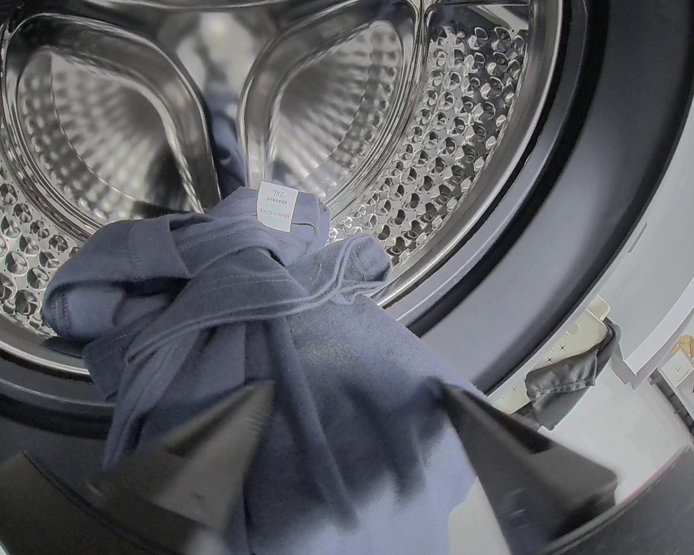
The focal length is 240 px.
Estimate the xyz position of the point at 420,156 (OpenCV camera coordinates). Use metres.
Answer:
(0.095, -0.154, 0.279)

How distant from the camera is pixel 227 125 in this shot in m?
0.190

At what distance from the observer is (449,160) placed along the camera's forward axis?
248mm

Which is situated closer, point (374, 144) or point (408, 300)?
point (408, 300)

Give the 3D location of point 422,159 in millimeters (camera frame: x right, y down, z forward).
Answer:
(96, -149, 277)

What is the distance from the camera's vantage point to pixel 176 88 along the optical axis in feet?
0.484

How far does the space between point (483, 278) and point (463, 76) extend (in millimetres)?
252

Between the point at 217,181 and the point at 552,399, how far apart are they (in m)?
0.685

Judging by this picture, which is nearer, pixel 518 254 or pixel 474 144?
pixel 518 254

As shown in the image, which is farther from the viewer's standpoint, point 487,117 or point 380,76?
point 380,76

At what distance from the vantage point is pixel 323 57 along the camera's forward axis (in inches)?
7.79

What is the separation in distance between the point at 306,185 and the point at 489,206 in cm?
25.3

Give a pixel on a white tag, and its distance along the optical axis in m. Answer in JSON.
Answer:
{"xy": [275, 206], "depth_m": 0.167}

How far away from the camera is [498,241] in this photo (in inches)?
4.46

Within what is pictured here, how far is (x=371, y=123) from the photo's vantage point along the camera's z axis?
0.310 m

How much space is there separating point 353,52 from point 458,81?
0.426ft

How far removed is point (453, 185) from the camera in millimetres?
247

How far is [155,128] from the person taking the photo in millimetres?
168
